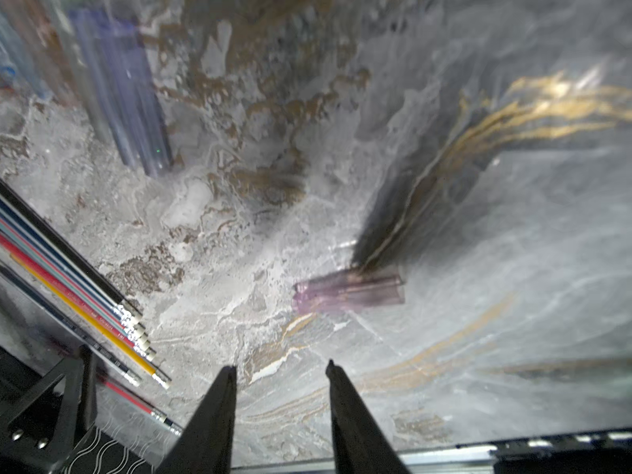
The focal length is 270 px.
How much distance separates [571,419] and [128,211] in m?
0.21

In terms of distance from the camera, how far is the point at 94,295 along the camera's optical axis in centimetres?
17.7

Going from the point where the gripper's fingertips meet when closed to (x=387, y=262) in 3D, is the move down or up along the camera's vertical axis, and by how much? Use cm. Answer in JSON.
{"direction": "up", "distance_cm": 4.0}

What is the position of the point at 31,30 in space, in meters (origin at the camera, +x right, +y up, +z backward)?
(-0.107, 0.073, -0.086)

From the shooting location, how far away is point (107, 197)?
126 millimetres

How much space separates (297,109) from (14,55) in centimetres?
12.4

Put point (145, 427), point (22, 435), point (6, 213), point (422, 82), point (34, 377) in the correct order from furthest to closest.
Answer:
point (34, 377) → point (145, 427) → point (22, 435) → point (6, 213) → point (422, 82)

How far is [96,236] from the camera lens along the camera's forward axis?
148 millimetres

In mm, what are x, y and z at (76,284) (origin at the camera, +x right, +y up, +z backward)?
(-176, -33, -176)

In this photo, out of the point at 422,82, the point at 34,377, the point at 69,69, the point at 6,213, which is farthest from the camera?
the point at 34,377

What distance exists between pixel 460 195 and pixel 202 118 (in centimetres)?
8.8

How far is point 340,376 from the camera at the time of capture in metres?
0.09

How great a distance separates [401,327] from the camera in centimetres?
12.0

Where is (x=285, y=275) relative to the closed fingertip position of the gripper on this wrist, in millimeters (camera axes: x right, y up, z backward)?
(-4, 32, -26)

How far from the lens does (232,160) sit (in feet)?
0.32

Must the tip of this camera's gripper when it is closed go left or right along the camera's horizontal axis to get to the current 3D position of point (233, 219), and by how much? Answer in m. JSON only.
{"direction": "left", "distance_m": 0.026}

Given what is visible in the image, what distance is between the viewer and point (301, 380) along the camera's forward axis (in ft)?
0.55

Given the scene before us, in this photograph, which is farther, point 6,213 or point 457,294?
point 6,213

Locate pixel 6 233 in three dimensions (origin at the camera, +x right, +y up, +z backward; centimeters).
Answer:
(-22.6, 0.2, -16.8)

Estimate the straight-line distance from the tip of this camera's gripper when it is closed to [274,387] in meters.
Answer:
0.10

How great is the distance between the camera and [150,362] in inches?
9.10

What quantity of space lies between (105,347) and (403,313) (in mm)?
299

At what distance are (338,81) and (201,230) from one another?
85mm

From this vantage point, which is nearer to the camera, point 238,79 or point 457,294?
point 238,79

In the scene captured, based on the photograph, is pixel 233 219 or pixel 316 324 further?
pixel 316 324

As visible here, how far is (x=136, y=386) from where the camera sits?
0.29 m

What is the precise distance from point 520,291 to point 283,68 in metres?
0.10
